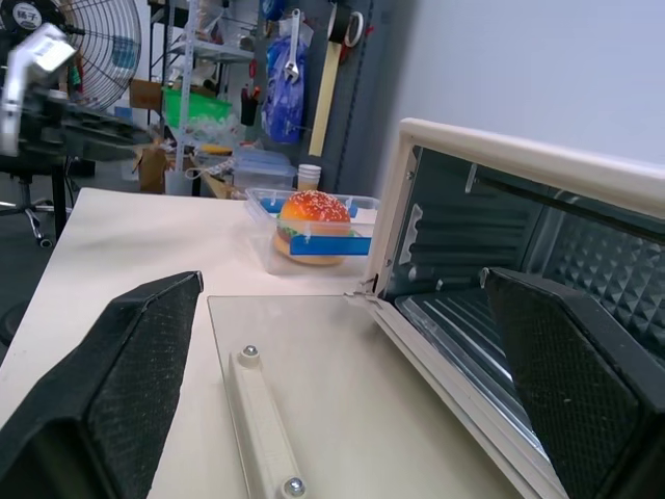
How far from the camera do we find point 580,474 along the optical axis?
0.067m

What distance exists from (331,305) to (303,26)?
3.292ft

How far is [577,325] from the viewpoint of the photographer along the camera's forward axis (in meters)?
0.069

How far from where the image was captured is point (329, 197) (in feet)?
1.762

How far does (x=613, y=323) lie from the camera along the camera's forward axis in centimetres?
6.9

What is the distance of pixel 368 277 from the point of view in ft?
1.228

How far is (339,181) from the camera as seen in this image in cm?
116.3

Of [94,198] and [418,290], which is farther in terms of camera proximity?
[94,198]

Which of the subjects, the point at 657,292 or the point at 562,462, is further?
the point at 657,292

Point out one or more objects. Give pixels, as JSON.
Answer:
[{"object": "wire rack", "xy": [468, 323]}]

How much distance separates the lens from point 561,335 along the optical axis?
0.234 ft

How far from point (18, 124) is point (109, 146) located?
0.226 ft

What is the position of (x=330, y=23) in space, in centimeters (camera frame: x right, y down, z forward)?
(1.1, -56.7, 102.3)

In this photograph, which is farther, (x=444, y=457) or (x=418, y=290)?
(x=418, y=290)

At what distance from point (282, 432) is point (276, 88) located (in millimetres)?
1140

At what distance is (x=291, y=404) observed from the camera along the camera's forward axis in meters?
0.298

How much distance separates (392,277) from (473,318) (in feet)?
0.279

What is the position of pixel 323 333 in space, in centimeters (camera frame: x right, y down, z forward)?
(-0.3, 7.9, 38.6)
